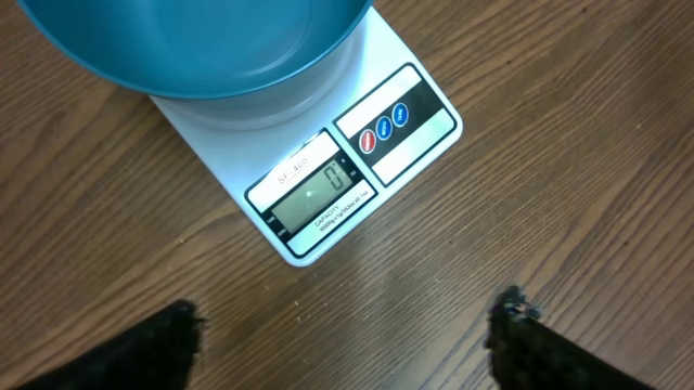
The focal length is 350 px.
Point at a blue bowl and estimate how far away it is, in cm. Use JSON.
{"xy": [181, 49], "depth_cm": 20.9}
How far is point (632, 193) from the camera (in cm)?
26.0
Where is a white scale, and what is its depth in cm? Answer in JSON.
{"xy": [311, 146], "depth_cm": 22.5}
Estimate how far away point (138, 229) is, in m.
0.234
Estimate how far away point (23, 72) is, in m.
0.238
